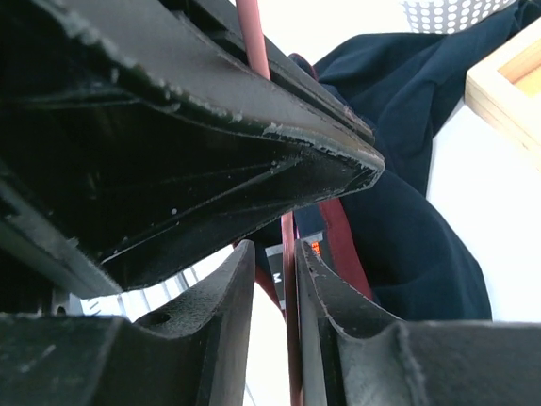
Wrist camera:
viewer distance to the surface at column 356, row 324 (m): 0.072
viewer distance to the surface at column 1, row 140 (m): 0.046
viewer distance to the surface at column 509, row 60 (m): 0.292
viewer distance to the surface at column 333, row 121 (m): 0.092
